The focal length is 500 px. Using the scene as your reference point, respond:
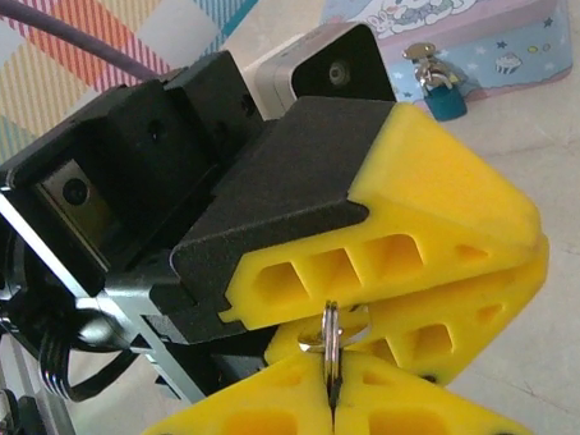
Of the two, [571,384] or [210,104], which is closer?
[210,104]

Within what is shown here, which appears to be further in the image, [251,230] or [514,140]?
[514,140]

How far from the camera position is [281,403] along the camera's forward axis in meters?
0.074

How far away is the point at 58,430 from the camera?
1.502ft

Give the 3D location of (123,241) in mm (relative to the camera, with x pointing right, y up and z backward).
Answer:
(-39, -5, -123)

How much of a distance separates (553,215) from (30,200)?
10.88 inches

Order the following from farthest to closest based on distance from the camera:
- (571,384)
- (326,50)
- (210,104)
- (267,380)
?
(571,384) > (326,50) > (210,104) > (267,380)

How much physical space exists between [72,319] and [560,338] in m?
0.232

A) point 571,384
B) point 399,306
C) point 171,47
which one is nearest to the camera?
point 399,306

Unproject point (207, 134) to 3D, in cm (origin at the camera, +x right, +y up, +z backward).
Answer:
(-2.1, 2.1, -13.1)

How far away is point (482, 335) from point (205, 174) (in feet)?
0.258

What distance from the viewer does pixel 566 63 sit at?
31.6 centimetres

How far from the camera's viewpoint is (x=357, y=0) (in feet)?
1.241

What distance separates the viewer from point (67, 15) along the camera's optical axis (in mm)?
592

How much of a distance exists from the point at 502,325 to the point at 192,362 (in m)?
0.071

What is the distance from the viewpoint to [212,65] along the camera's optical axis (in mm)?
133

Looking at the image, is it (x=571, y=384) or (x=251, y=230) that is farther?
(x=571, y=384)

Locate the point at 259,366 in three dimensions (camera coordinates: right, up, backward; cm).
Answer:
(-0.7, -3.3, -11.6)

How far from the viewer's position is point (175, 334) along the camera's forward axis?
11.2cm

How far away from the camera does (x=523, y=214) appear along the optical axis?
0.316 ft

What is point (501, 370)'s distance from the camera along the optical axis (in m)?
0.266

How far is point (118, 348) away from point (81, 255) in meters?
0.040
